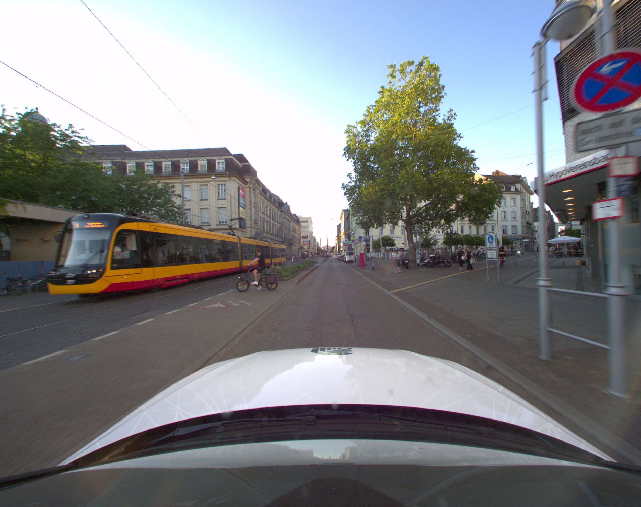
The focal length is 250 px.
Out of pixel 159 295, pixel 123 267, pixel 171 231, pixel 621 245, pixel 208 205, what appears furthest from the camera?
pixel 208 205

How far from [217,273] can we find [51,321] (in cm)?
1092

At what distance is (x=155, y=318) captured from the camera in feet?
21.4

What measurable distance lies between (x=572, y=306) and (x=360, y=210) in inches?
819

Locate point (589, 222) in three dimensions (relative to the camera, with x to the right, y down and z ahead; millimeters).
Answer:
(2927, -336, 2598)

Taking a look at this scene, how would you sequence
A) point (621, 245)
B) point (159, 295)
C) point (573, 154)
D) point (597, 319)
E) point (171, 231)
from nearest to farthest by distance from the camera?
point (573, 154)
point (597, 319)
point (621, 245)
point (159, 295)
point (171, 231)

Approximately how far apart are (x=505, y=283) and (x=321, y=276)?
10939mm

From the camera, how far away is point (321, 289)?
1130cm

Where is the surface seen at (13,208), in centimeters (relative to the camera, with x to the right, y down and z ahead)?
(-1608, -234, 1353)

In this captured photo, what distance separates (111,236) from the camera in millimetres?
10233

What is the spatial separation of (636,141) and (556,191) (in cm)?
645

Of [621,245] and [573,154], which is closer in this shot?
[573,154]

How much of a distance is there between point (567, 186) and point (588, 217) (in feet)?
18.8

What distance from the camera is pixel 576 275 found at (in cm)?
1140

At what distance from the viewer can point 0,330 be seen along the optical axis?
19.8 ft

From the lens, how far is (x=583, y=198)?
27.4ft

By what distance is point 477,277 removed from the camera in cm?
1287

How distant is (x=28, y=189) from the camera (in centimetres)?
1874

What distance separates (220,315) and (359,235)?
57529 millimetres

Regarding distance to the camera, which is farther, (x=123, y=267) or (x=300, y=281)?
(x=300, y=281)

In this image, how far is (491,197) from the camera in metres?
19.6

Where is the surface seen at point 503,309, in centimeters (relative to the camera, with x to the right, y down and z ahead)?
(455, 136, 602)

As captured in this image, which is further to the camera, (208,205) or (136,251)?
(208,205)
